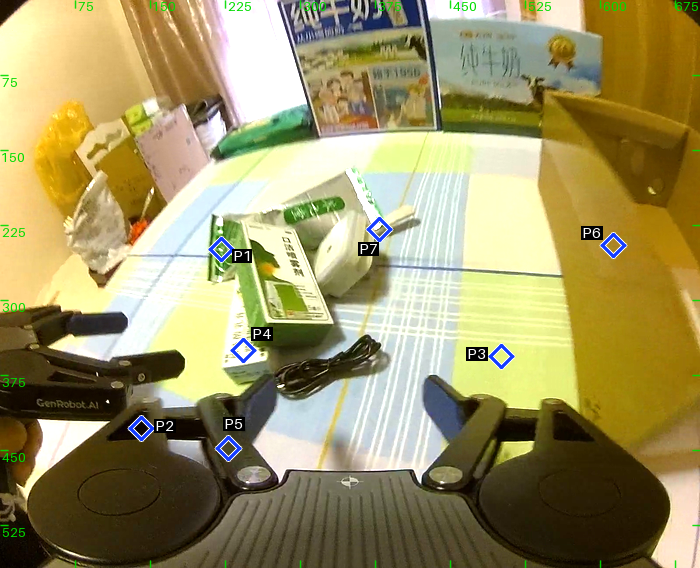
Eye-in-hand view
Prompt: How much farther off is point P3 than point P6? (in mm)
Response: 82 mm.

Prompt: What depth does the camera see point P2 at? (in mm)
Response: It's 71 mm away.

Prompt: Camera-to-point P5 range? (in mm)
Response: About 65 mm from the camera.

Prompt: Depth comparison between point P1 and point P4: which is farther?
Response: I think point P1.

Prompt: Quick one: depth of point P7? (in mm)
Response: Its depth is about 322 mm.

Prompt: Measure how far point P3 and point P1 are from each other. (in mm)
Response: About 305 mm, straight-line.

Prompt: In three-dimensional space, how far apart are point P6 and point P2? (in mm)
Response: roughly 227 mm

